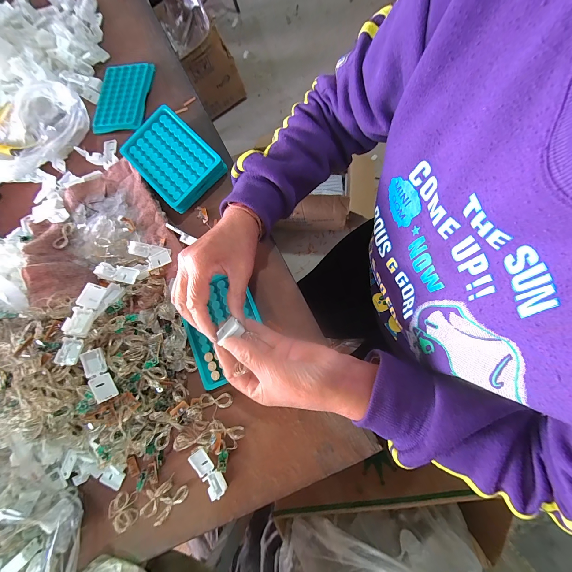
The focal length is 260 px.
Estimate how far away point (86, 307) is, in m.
0.271
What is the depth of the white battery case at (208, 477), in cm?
30.4
